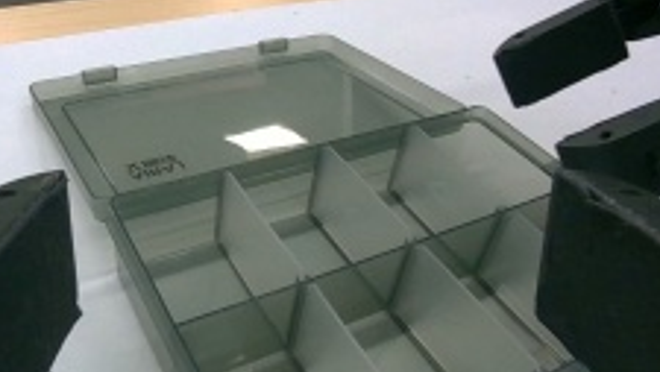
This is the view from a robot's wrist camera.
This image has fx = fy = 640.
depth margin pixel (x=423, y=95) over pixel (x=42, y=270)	293 mm
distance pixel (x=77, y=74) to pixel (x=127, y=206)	161 mm
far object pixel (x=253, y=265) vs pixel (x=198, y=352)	pixel (x=253, y=265)
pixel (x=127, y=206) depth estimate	238 mm
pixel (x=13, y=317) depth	74 mm
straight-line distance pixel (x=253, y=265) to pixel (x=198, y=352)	50 mm
